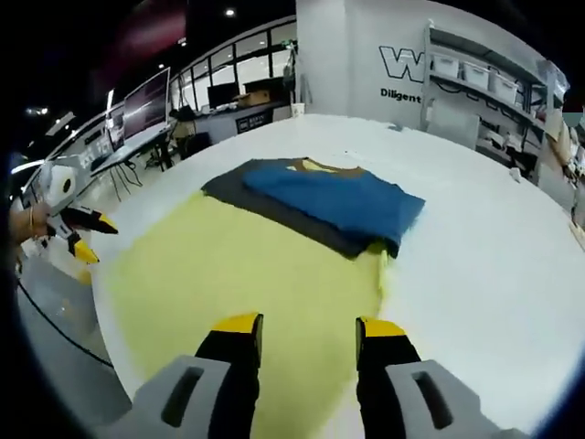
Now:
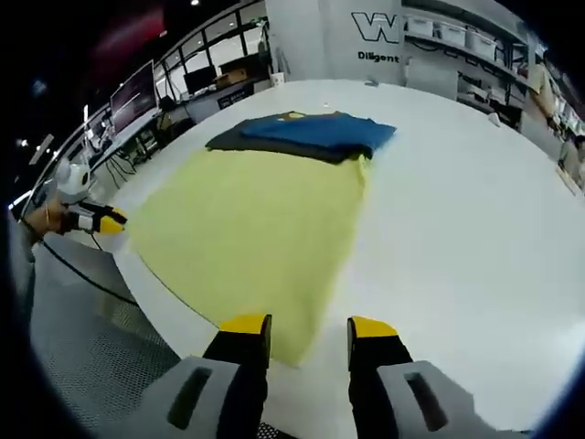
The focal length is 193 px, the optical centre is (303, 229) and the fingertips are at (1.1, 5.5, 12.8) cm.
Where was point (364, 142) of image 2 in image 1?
[388, 231]
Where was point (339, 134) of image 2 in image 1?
[358, 211]
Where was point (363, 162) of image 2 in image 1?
[385, 260]
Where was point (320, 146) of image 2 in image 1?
[332, 226]
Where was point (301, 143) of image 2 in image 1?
[310, 215]
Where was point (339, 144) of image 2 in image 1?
[357, 227]
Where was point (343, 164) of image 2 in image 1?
[359, 258]
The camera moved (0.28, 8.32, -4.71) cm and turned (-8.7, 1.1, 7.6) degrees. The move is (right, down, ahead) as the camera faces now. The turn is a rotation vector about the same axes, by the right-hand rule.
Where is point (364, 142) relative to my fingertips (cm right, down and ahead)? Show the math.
In image 1: (388, 231)
Lens distortion: too large to triangulate
Depth ≈ 25.7 cm
Right of the camera ≈ 9.1 cm
Down from the camera ≈ -12.9 cm
From the fingertips = (right, down, depth) − fingertips = (9.1, -12.9, 25.7) − (1.1, 5.5, 12.8) = (8.0, -18.4, 12.9) cm
Would closing now pinch that exact spot? no
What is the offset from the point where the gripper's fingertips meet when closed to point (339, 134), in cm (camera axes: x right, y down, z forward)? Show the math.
In image 1: (358, 211)
Lens distortion: too large to triangulate
Depth ≈ 28.6 cm
Right of the camera ≈ 6.0 cm
Down from the camera ≈ -15.4 cm
From the fingertips = (right, down, depth) − fingertips = (6.0, -15.4, 28.6) − (1.1, 5.5, 12.8) = (4.9, -20.9, 15.8) cm
Would closing now pinch that exact spot? no
